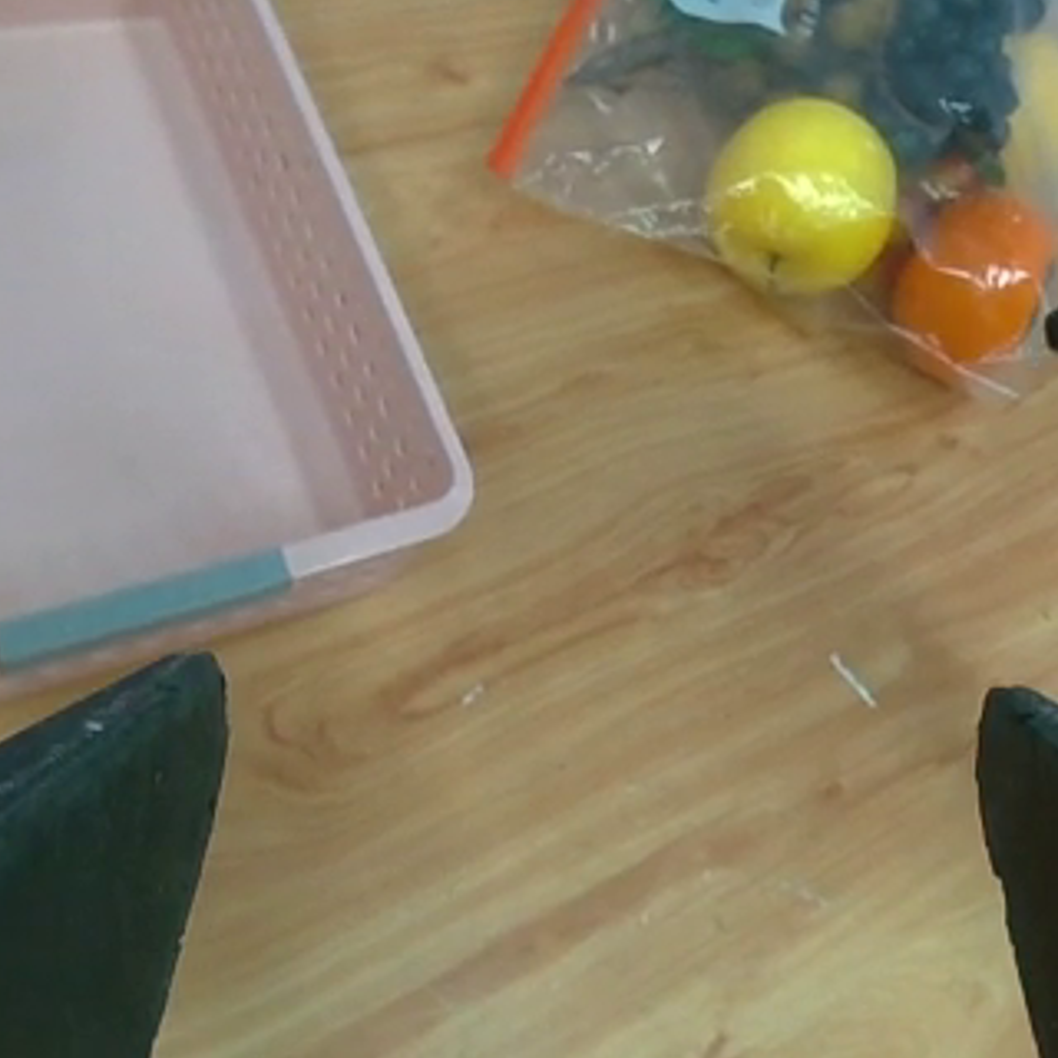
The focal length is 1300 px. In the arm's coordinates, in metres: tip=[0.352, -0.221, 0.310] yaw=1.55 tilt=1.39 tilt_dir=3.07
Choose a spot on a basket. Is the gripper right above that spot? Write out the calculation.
Basket: pixel (107, 421)
Where the gripper would land: (304, 1043)
Offset right in the image ≈ -0.098 m
Offset up in the image ≈ 0.199 m
Image right, in the arm's axes = (cos(yaw), sin(yaw)) = (cos(1.55), sin(1.55)) = (0.021, 1.000)
Image up, in the arm's axes = (-sin(yaw), cos(yaw)) = (-1.000, 0.021)
Move = offset right * image right + offset up * image up = -0.098 * (0.021, 1.000) + 0.199 * (-1.000, 0.021) = (-0.201, -0.094) m
Target = tip + move = (0.352, -0.221) + (-0.201, -0.094) = (0.151, -0.315) m
Distance to move = sqrt((-0.201)^2 + (-0.094)^2) = 0.222 m
Lined up (within 0.02 m)? 0.222 >= 0.02, so no
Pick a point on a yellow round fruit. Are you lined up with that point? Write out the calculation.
Yellow round fruit: pixel (805, 180)
Where the gripper would land: (304, 1043)
Offset right in the image ≈ 0.146 m
Offset up in the image ≈ 0.332 m
Image right, in the arm's axes = (cos(yaw), sin(yaw)) = (cos(1.55), sin(1.55)) = (0.021, 1.000)
Image up, in the arm's axes = (-sin(yaw), cos(yaw)) = (-1.000, 0.021)
Move = offset right * image right + offset up * image up = 0.146 * (0.021, 1.000) + 0.332 * (-1.000, 0.021) = (-0.329, 0.153) m
Target = tip + move = (0.352, -0.221) + (-0.329, 0.153) = (0.023, -0.068) m
Distance to move = sqrt((-0.329)^2 + 0.153^2) = 0.363 m
Lined up (within 0.02 m)? 0.363 >= 0.02, so no
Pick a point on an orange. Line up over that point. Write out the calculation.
Orange: pixel (967, 295)
Where the gripper would land: (304, 1043)
Offset right in the image ≈ 0.223 m
Offset up in the image ≈ 0.300 m
Image right, in the arm's axes = (cos(yaw), sin(yaw)) = (cos(1.55), sin(1.55)) = (0.021, 1.000)
Image up, in the arm's axes = (-sin(yaw), cos(yaw)) = (-1.000, 0.021)
Move = offset right * image right + offset up * image up = 0.223 * (0.021, 1.000) + 0.300 * (-1.000, 0.021) = (-0.295, 0.229) m
Target = tip + move = (0.352, -0.221) + (-0.295, 0.229) = (0.057, 0.008) m
Distance to move = sqrt((-0.295)^2 + 0.229^2) = 0.373 m
Lined up to begin with (within 0.02 m)? 0.373 >= 0.02, so no
